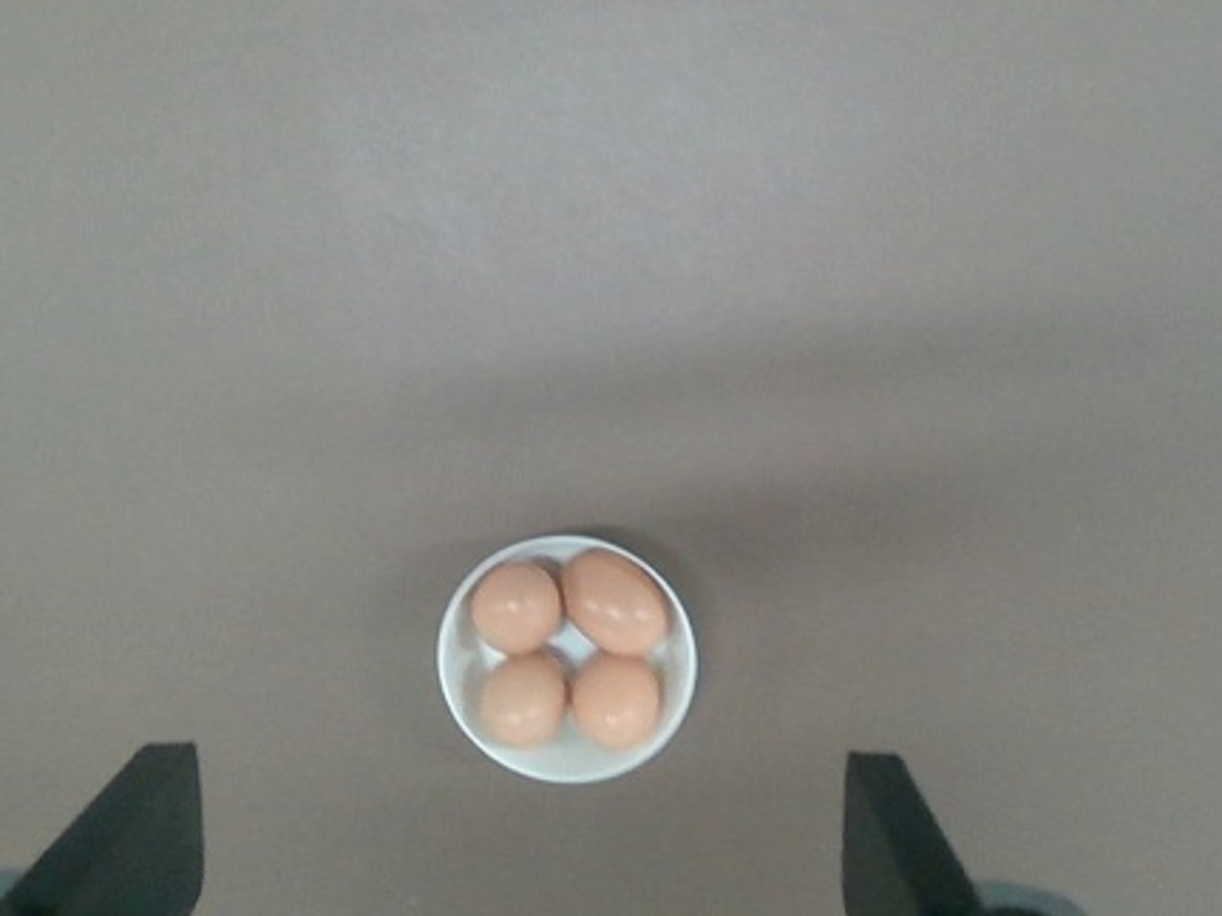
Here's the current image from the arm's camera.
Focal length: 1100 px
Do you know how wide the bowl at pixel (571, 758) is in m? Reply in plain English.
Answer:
roughly 0.119m
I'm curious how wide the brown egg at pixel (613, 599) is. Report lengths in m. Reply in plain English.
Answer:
Roughly 0.039m.
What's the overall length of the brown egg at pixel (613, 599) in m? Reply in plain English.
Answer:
Roughly 0.055m.
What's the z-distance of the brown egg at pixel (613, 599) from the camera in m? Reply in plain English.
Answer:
Roughly 0.507m.
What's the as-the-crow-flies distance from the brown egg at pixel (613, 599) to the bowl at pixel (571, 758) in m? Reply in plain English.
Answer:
I get 0.082m.
